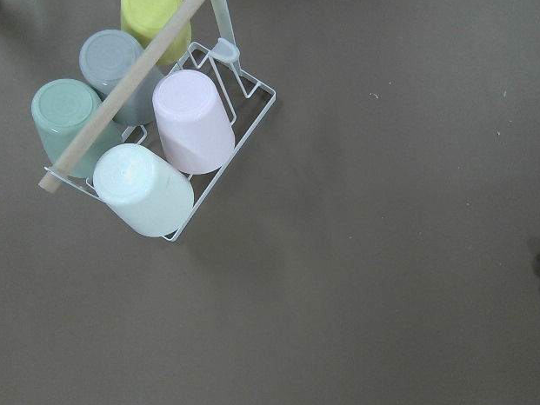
In the depth comparison of the point at 269,316 and the point at 134,24, the closer one is the point at 134,24.
In the depth comparison of the point at 166,229 and the point at 339,124, the closer one is the point at 166,229.
In the depth comparison of the point at 32,319 and the point at 108,132, the closer one is the point at 108,132.
The point at 108,132 and the point at 134,24 sit about 105 mm from each other.
The camera sees the point at 462,360 at a depth of 454 mm.
The segment joining the point at 462,360 and the point at 269,316 has a length of 223 mm.
